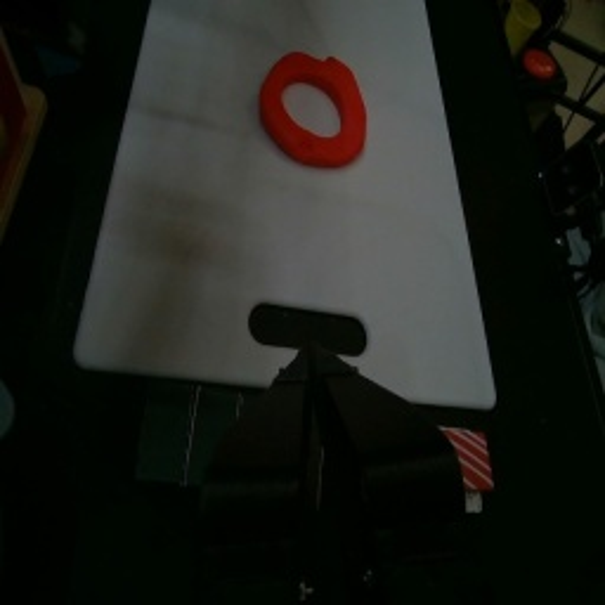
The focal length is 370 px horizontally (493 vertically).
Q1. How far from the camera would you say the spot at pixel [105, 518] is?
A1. 191 millimeters

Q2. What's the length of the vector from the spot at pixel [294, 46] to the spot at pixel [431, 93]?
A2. 135 millimeters

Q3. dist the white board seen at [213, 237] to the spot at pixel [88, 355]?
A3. 94 millimeters

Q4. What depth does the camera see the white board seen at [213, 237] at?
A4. 253 millimeters

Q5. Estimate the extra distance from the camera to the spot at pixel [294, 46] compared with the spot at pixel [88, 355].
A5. 117 millimeters

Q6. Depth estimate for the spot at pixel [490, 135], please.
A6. 357 millimeters

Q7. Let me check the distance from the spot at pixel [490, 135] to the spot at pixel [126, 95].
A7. 324 millimeters

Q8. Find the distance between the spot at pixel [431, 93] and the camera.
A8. 354 millimeters

